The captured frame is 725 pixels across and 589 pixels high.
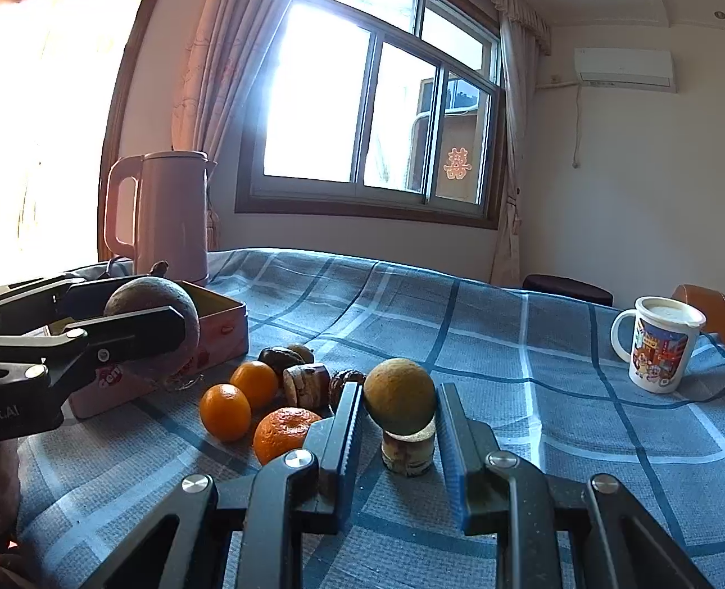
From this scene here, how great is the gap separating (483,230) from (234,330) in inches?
86.79

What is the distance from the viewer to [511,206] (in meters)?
2.27

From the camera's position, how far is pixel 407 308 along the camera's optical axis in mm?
468

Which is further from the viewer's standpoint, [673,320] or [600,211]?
[600,211]

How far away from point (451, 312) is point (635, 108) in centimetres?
246.8

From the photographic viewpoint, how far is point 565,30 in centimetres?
181.1

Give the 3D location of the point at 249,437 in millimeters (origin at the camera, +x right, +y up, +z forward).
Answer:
(-77, -94, 208)

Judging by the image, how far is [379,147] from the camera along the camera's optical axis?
1700mm

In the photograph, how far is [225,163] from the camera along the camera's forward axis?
1.16m

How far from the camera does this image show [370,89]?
4.929ft

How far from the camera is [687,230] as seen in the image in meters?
1.44

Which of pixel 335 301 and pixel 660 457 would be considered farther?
pixel 335 301

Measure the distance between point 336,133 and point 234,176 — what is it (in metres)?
0.58

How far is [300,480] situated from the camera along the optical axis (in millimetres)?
71

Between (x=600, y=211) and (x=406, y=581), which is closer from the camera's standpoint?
(x=406, y=581)

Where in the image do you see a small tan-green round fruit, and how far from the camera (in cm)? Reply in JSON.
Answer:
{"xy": [399, 394], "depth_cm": 10.6}

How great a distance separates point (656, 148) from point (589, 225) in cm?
78.8

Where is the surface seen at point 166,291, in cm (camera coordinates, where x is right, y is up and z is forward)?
(-8.8, 0.2, 13.8)
